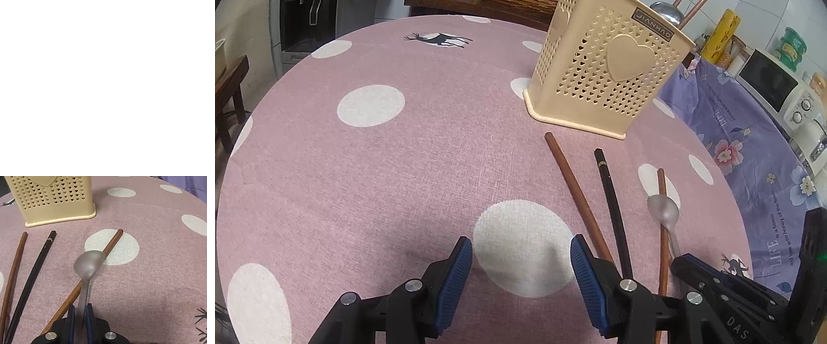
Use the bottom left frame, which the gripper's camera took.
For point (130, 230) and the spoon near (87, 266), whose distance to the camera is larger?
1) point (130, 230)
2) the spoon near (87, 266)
1
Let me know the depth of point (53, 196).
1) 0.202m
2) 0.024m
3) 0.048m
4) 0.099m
1
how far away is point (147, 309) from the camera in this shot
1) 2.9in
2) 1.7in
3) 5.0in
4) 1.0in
3
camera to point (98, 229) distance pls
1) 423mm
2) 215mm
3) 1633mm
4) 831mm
2
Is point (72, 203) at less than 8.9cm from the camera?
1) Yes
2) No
2
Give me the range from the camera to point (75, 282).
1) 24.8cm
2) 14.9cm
2
